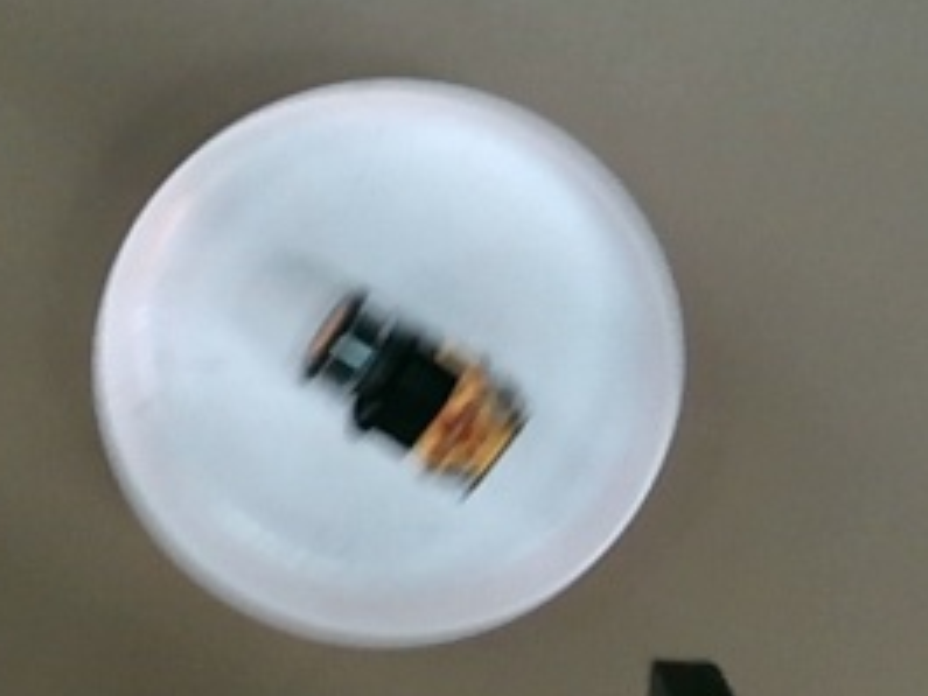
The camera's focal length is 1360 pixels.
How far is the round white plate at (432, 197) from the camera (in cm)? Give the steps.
Actual size ~ 18.7 cm
Edges: (96, 363), (681, 363)
Size in pixels = 681 - 96 = 585 px
Distance from the camera = focal length * actual size / size in pixels = 1360 * 18.7 / 585 = 43.5 cm
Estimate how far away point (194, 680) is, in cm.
47.2
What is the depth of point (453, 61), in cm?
43.3
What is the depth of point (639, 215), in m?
0.44
